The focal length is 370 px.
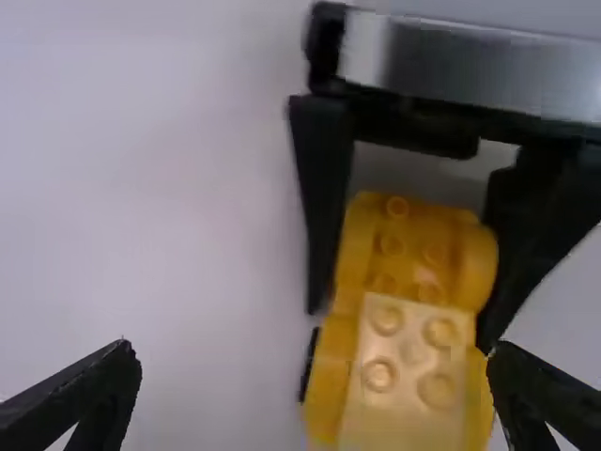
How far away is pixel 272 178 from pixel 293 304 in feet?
0.209

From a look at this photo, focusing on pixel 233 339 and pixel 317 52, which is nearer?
pixel 317 52

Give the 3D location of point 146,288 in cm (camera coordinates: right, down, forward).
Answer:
(-6.9, 2.5, 15.6)

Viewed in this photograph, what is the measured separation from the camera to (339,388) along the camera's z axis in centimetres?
11.1

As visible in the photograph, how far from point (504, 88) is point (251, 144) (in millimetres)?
130

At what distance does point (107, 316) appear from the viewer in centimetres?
15.1

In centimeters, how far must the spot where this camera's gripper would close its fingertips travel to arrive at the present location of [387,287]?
4.2

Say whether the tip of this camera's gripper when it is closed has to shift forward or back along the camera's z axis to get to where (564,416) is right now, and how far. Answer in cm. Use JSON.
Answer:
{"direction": "back", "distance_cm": 2.7}

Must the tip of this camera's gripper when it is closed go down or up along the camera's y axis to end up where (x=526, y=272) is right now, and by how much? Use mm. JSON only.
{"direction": "up", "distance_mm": 20}

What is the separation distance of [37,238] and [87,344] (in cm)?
5.9

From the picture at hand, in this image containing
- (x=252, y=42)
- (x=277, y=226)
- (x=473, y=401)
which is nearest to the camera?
(x=473, y=401)

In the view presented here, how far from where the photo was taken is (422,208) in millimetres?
138

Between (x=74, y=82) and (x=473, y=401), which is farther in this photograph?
(x=74, y=82)

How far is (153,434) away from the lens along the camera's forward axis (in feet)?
0.433

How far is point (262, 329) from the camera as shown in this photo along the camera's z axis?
148 mm

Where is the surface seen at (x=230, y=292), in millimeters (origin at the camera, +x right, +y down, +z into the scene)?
(-33, 27, 155)

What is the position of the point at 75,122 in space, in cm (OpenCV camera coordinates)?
(-12.5, -5.7, 19.5)

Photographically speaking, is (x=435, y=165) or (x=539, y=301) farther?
(x=435, y=165)

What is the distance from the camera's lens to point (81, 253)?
0.163 m

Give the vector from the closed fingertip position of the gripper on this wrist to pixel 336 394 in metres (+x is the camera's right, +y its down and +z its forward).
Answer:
(0.008, 0.016, 0.016)

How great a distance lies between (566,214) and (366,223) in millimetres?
61

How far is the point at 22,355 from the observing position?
0.144 metres

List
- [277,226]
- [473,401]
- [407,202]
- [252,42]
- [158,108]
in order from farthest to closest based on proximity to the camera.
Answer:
[252,42] → [158,108] → [277,226] → [407,202] → [473,401]

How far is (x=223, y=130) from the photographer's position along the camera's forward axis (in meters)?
0.193

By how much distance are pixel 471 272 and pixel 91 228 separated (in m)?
0.162

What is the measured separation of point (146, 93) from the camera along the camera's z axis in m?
0.204

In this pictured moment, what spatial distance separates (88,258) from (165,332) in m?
0.051
